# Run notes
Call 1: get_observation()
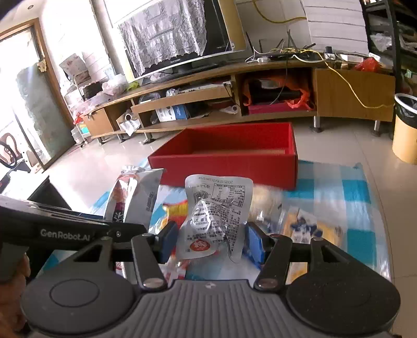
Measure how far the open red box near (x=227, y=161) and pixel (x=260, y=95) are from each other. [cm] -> roughly 72.9cm
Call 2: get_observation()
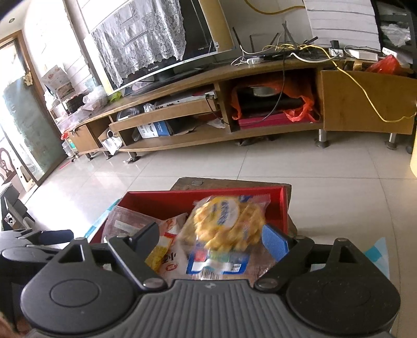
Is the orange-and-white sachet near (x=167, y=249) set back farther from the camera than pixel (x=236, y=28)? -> no
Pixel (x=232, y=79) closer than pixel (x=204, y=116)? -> yes
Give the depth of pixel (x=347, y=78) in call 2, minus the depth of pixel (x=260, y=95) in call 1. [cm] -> -43.6cm
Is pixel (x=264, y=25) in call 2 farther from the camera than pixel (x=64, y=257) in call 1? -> yes
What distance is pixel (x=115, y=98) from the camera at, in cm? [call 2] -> roughly 134.7cm
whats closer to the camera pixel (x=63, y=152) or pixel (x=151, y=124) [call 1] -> pixel (x=151, y=124)
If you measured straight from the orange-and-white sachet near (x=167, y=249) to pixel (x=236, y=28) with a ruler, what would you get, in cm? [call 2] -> roughly 105.5cm
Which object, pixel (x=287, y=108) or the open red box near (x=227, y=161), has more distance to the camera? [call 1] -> pixel (x=287, y=108)
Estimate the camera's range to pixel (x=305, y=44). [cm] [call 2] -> roughly 62.3cm
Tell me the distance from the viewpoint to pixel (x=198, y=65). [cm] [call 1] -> roughly 113.4cm
